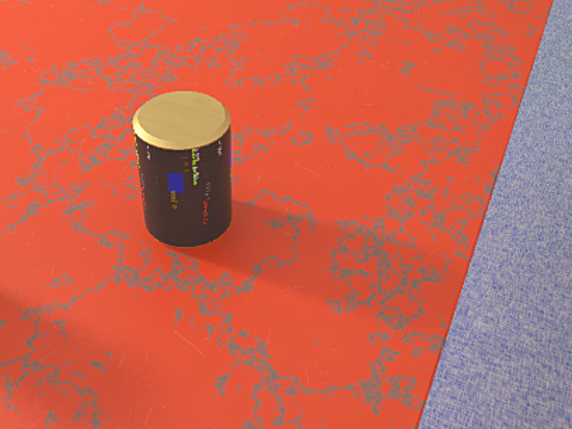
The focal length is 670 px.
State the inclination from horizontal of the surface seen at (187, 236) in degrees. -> 90°
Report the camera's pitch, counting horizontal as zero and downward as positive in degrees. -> 44°
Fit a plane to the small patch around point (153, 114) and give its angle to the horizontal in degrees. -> 0°
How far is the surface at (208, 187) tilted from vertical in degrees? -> 0°
